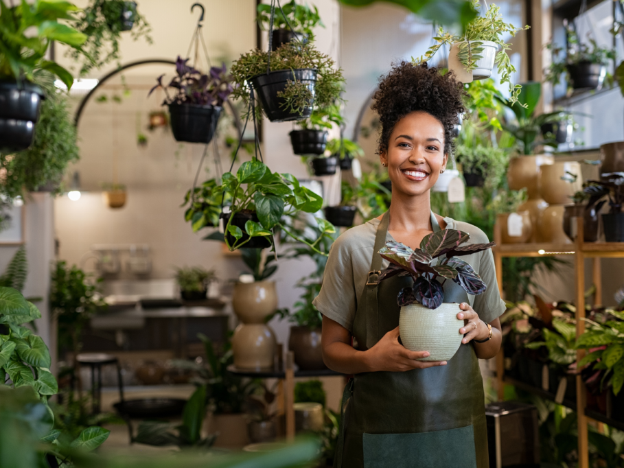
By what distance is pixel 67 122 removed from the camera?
3365 mm

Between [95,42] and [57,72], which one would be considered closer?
[57,72]

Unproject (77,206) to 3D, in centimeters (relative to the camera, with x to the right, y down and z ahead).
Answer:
(-280, -33, 713)

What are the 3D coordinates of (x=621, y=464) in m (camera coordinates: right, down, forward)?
(1.39, 1.04, 2.68)

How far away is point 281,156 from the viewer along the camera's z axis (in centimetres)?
389

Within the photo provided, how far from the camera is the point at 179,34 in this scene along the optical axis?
6.78 metres

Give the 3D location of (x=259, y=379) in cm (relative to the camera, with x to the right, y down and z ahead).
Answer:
(-34, 93, 382)

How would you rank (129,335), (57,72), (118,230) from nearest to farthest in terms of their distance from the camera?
1. (57,72)
2. (129,335)
3. (118,230)

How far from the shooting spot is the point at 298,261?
159 inches

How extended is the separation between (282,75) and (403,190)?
0.58 meters

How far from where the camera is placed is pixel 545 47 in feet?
14.0

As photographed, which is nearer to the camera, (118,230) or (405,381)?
(405,381)

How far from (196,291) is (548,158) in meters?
3.72

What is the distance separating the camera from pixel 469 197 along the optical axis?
3.88 metres

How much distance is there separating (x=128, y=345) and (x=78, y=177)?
1896 millimetres

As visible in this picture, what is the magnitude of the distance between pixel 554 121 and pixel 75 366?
152 inches

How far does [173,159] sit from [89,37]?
4309 mm

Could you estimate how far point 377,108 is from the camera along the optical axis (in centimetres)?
151

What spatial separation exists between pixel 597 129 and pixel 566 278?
1.11 meters

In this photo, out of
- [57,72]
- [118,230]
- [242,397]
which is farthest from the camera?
[118,230]

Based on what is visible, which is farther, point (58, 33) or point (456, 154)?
point (456, 154)

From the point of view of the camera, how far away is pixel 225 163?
7219 millimetres

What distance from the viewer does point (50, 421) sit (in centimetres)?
75
